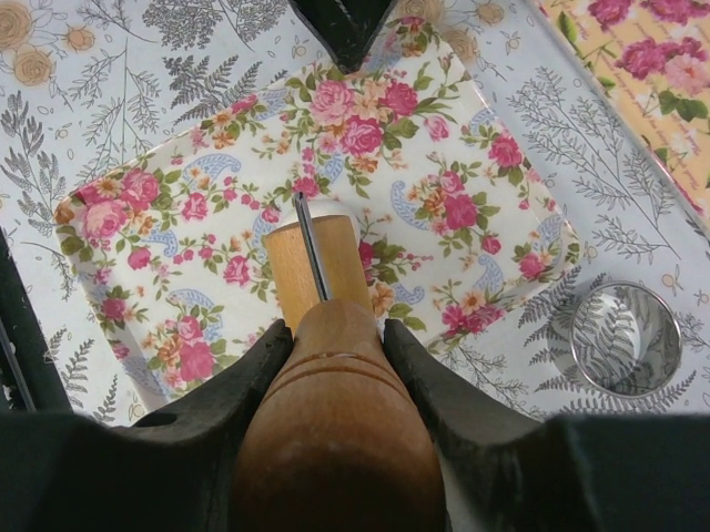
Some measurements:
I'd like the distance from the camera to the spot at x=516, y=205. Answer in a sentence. The distance between the lens and the spot at x=516, y=205 is 0.337 m.
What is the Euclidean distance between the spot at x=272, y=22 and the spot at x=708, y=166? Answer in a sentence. Taking depth into account, the spot at x=272, y=22 and the spot at x=708, y=166 are 0.333 m apart.
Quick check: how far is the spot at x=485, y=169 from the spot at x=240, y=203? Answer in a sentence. A string stretched from the spot at x=485, y=169 to the spot at x=240, y=203 would measure 0.173 m.
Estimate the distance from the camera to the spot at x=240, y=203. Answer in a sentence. Looking through the camera, the spot at x=240, y=203 is about 0.327 m away.
